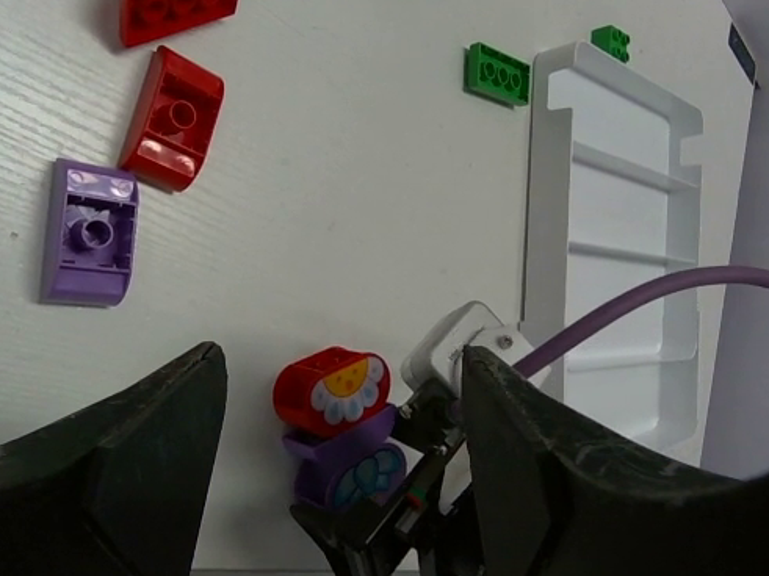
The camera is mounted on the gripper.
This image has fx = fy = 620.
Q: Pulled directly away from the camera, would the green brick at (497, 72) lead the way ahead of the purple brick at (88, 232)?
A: Yes.
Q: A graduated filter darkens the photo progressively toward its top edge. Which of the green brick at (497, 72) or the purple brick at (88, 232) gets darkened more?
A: The green brick.
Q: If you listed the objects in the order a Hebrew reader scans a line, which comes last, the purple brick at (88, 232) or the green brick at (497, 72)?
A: The purple brick.
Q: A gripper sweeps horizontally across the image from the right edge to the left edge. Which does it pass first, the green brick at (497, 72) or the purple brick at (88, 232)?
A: The green brick.
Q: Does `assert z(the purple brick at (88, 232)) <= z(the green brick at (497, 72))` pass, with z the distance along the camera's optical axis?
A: Yes.
